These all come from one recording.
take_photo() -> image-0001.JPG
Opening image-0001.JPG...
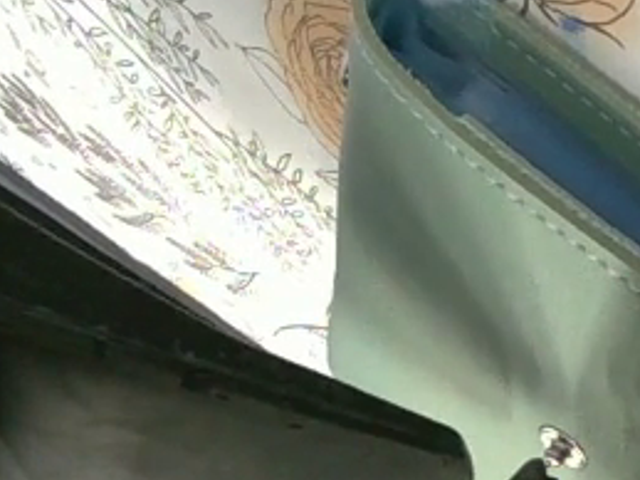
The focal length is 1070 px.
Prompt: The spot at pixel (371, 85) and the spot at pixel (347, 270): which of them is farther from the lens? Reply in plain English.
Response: The spot at pixel (347, 270) sits farther back.

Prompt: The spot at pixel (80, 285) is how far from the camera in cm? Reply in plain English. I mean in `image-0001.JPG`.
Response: Roughly 14.8 centimeters.

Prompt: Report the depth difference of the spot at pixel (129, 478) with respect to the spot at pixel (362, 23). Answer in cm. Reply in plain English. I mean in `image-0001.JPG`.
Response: It's 2.5 centimeters deeper.

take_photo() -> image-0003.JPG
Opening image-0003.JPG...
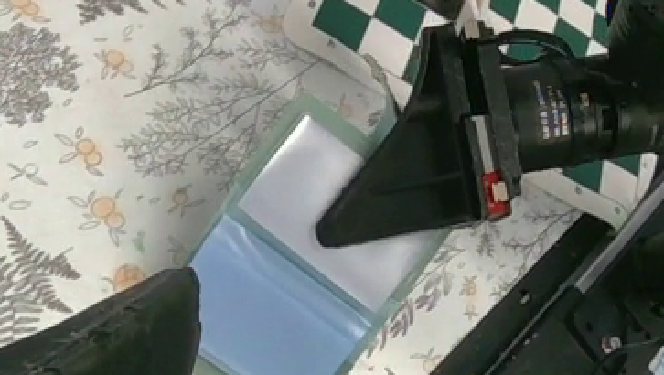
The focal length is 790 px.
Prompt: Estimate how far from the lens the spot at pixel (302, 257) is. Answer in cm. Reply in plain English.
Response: Estimated at 40.2 centimeters.

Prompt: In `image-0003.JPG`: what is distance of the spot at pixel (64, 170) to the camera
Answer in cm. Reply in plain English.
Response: The spot at pixel (64, 170) sits about 45.3 centimeters away.

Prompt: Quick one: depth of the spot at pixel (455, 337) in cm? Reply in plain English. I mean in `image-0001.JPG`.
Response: About 16.1 centimeters.

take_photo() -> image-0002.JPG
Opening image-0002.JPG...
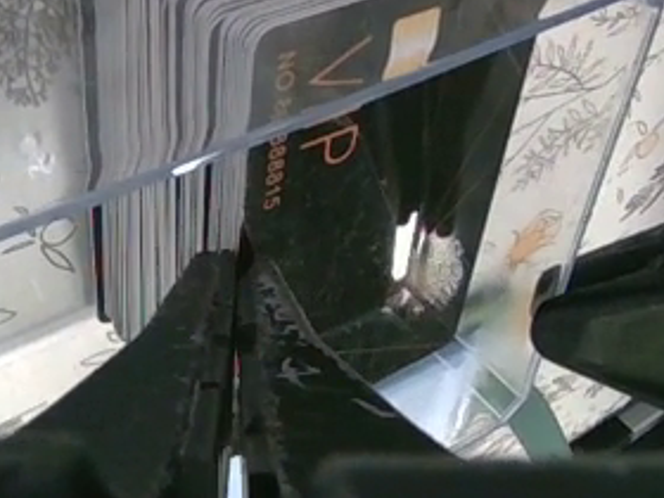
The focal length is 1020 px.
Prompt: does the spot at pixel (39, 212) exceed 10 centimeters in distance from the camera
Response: yes

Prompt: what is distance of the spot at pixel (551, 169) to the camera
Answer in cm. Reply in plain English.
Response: I'd estimate 28.9 centimeters.

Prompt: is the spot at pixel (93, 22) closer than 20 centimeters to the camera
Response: yes

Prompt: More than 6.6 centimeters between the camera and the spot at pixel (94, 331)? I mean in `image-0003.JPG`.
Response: yes

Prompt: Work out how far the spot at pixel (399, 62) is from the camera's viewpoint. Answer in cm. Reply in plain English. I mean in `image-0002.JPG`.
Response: Roughly 13.8 centimeters.

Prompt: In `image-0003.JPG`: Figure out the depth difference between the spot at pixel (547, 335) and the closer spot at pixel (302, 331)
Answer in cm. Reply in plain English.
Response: That's about 13.2 centimeters.

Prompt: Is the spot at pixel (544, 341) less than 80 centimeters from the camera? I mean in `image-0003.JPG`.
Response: yes

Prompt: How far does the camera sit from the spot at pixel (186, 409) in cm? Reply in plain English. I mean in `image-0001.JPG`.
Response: 14.9 centimeters from the camera.

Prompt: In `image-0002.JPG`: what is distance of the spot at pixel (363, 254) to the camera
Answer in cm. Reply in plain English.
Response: 16.4 centimeters from the camera.

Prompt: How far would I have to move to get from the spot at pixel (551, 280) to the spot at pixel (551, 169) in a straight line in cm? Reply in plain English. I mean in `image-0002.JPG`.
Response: My estimate is 10.3 centimeters.

